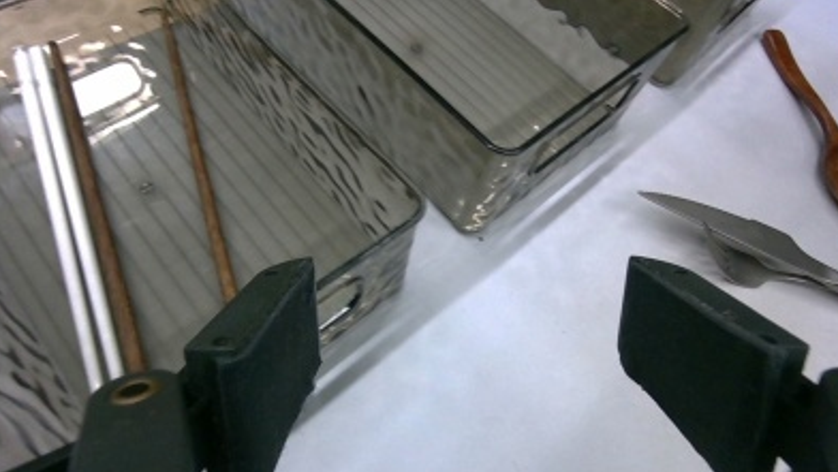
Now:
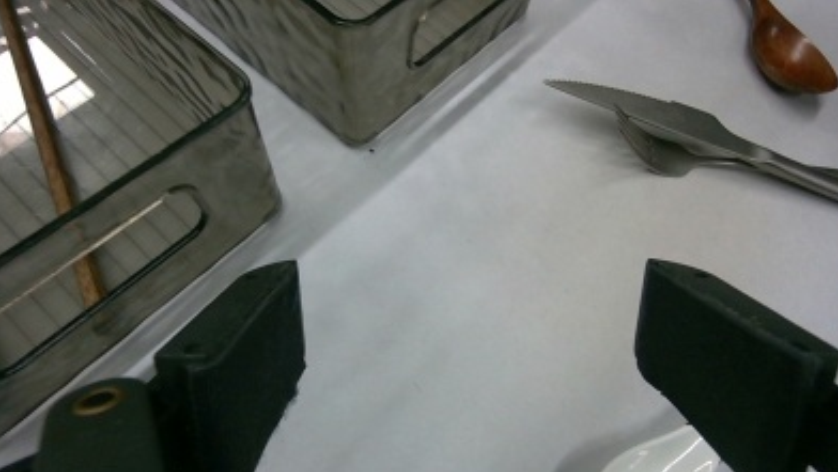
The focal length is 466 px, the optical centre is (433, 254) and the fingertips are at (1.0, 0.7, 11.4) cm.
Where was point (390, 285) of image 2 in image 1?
[494, 366]
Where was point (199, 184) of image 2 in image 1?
[366, 276]
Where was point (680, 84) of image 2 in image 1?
[755, 199]
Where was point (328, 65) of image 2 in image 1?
[468, 173]
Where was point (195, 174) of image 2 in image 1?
[367, 270]
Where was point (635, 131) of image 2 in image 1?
[716, 243]
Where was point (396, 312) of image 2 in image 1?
[498, 392]
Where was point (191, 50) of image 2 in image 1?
[368, 159]
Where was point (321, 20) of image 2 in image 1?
[479, 144]
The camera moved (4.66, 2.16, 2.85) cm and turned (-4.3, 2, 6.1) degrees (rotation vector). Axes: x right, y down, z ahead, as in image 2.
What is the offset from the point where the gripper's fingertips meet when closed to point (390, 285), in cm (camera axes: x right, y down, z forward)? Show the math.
Match in image 1: (494, 366)
Lens distortion: small
Without the rotation = (494, 366) rotated by (4.3, -2, -6.1) degrees = (486, 323)
Shift in x = 486 - 390 = 96 px
Pixels from centre = 486 - 433 = 53 px
Depth = (focal length * move right - pixels from centre * move ahead) / shift = (466 * 4.66 - 53 * 2.85) / 96 = (2171.56 - 151.05) / 96 = 2020.51 / 96 = 21.0 cm
Right of the camera = (x - centre x) * depth / focal length = (390 - 433) * 21.0 / 466 = -1.9 cm
Down from the camera = (y - centre y) * depth / focal length = (285 - 254) * 21.0 / 466 = 1.4 cm
From the fingertips = (right, down, depth) - fingertips = (-1.9, 1.4, 21.0) - (1.0, 0.7, 11.4) = (-2.9, 0.7, 9.6) cm
Would closing now pinch that exact spot? no
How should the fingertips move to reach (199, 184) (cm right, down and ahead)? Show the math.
Match in image 1: (366, 276)
Lens distortion: small
Without the rotation = (366, 276) rotated by (4.3, -2, -6.1) degrees = (350, 249)
Shift in x = 350 - 199 = 151 px
Pixels from centre = 350 - 433 = -83 px
Depth = (focal length * move right - pixels from centre * move ahead) / shift = (466 * 4.66 - (-83) * 2.85) / 151 = (2171.56 - (-236.55)) / 151 = 2408.11 / 151 = 15.9 cm
Right of the camera = (x - centre x) * depth / focal length = (199 - 433) * 15.9 / 466 = -8.0 cm
Down from the camera = (y - centre y) * depth / focal length = (184 - 254) * 15.9 / 466 = -2.4 cm
From the fingertips = (right, down, depth) - fingertips = (-8.0, -2.4, 15.9) - (1.0, 0.7, 11.4) = (-9.0, -3.1, 4.5) cm
Would closing now pinch that exact spot? no
